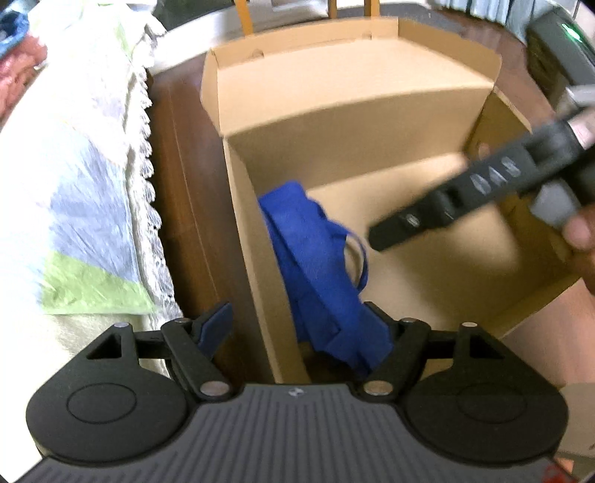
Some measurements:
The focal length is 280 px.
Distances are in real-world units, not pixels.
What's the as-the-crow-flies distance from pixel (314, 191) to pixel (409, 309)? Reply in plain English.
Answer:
Best guess: 5.0in.
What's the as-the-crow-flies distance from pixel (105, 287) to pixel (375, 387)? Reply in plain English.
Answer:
Best guess: 6.3in.
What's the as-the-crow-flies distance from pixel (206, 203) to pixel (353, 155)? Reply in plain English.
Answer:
Best guess: 10.9in.
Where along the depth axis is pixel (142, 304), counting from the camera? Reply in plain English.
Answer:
The depth is 6.7in.
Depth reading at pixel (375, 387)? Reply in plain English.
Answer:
Approximately 2.4in.
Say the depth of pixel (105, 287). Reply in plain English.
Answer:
About 5.6in.
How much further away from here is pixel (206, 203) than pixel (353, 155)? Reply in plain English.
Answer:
Roughly 8.0in.
